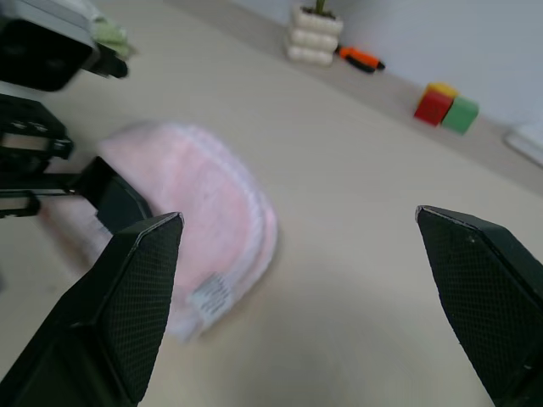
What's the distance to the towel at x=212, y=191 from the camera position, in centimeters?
22.7 cm.
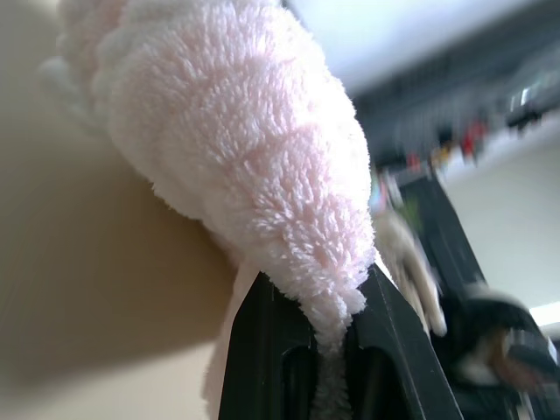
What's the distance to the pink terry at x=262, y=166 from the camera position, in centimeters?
6.4 cm.
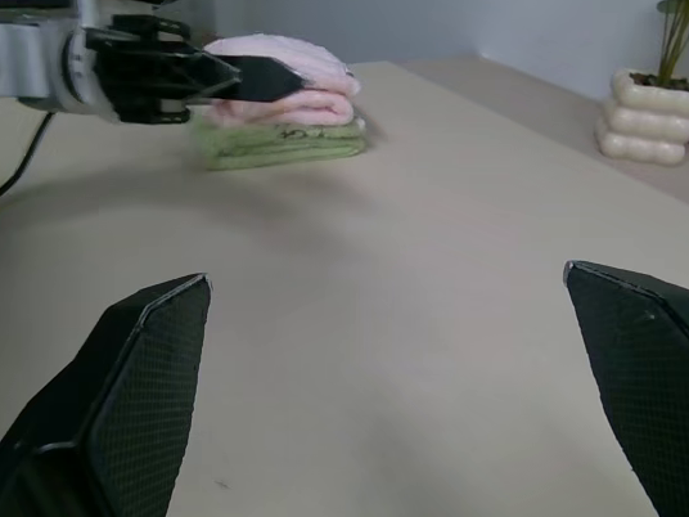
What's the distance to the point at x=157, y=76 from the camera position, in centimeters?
30.6 cm.
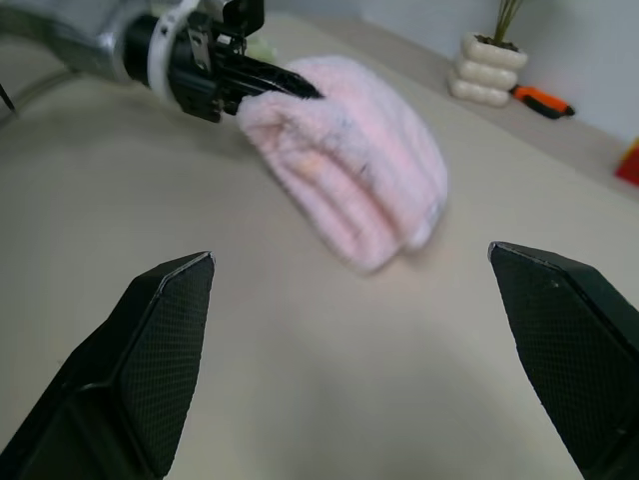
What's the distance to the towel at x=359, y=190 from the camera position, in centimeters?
27.6 cm.
